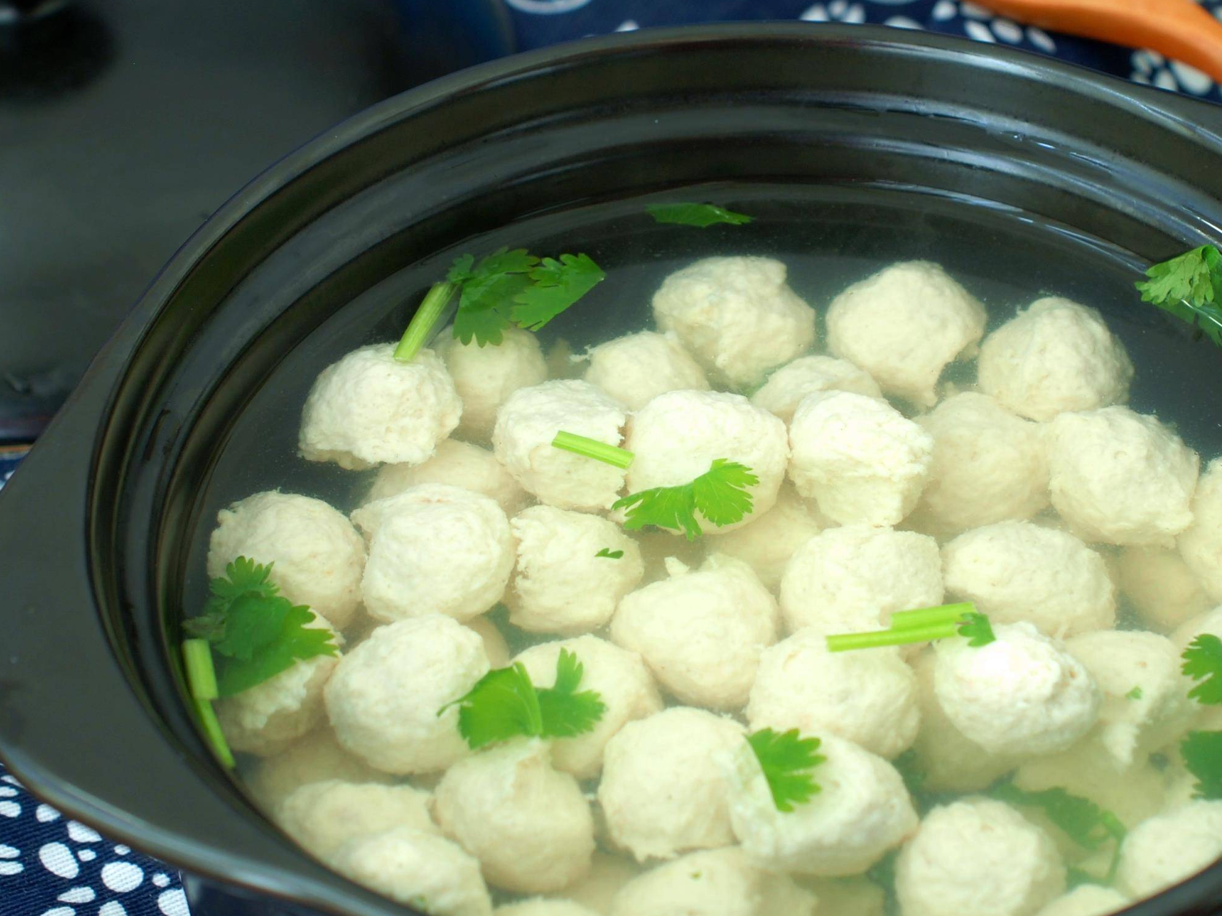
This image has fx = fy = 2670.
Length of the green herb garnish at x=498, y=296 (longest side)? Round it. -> ~4 centimetres
